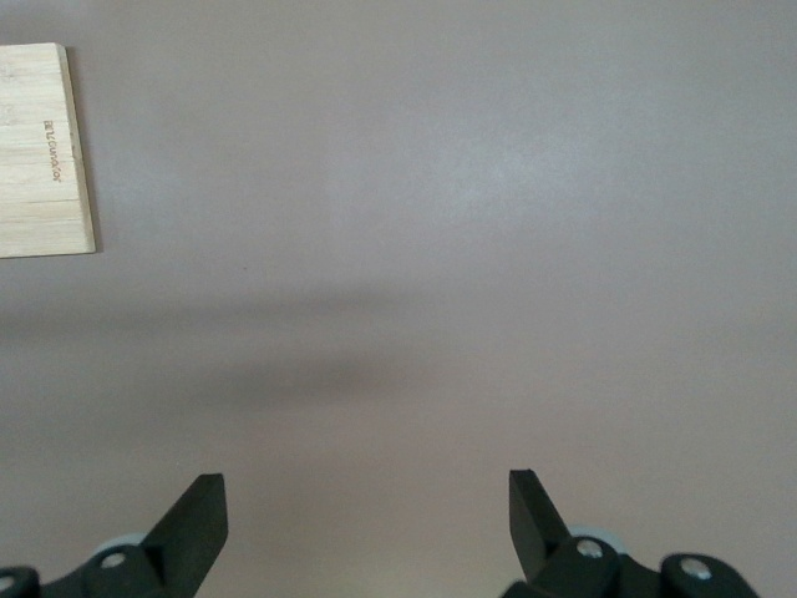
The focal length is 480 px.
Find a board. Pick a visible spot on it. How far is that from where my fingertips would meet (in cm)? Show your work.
Where the fingertips would meet: pixel (369, 476), depth ≈ 16.4 cm
Board: pixel (45, 214), depth ≈ 56.2 cm
Forward = object depth − fingertip depth = 56.2 − 16.4 = 39.8 cm
Right of the fingertips ≈ -40.9 cm
Down from the fingertips ≈ -16.1 cm
Total distance = √(forward² + right² + down²) = √(39.8² + (-40.9)² + (-16.1)²) = 59.3 cm
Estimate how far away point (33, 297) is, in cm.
60.2
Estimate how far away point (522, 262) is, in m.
0.571
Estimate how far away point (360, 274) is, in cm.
58.1
